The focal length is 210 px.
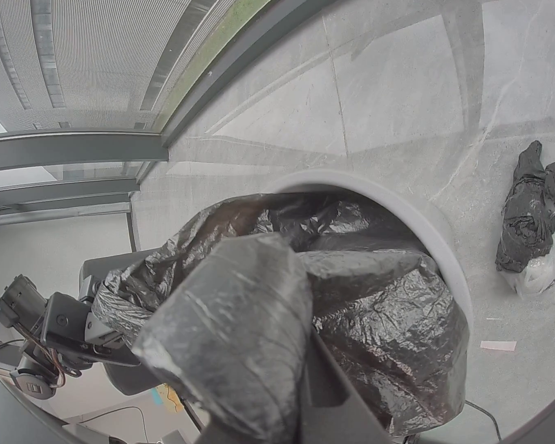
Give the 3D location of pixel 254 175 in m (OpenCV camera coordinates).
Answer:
(-0.065, -0.131, 0.584)

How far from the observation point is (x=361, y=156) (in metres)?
0.351

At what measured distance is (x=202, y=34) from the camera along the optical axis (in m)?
0.457

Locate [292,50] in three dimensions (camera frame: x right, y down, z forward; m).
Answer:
(0.033, -0.413, 0.418)

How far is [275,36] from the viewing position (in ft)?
1.401

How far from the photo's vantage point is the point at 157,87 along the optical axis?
67.6 cm

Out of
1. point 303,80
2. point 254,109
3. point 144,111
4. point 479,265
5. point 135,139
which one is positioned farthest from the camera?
point 135,139

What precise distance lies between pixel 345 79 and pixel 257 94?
0.914ft

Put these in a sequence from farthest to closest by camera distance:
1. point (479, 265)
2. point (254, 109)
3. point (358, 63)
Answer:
1. point (254, 109)
2. point (358, 63)
3. point (479, 265)

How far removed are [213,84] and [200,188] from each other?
1.371ft

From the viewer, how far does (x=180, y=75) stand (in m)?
0.634

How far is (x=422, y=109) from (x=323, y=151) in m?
0.203

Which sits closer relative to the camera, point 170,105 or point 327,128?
point 327,128

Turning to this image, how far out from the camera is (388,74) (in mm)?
282

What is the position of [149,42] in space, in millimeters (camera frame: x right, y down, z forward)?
(-378, -511, 433)

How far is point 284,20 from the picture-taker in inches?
14.78

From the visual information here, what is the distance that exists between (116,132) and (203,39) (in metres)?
0.863

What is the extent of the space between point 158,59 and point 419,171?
0.794m

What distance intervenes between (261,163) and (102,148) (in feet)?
3.480

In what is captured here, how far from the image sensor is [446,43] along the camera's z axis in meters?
0.197

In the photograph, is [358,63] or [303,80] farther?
[303,80]

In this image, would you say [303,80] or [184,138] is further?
[184,138]

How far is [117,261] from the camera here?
1.336ft
